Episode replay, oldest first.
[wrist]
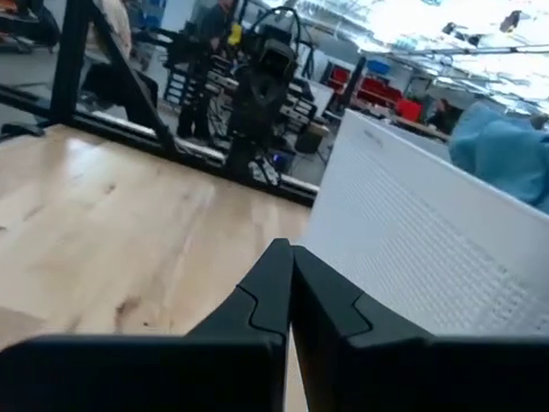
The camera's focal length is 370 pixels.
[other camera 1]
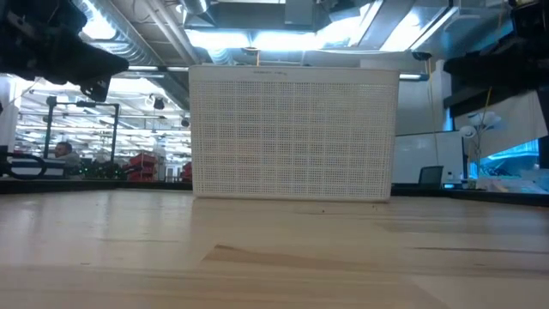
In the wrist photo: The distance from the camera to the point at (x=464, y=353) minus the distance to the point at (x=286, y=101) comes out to -57 cm.
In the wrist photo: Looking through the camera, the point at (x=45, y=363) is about 3 cm away.
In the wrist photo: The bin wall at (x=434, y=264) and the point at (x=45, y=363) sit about 20 cm from each other.
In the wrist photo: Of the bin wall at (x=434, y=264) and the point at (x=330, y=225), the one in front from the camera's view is the bin wall at (x=434, y=264).
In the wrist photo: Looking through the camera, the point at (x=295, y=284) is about 9 cm away.
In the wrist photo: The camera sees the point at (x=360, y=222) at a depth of 31 cm.
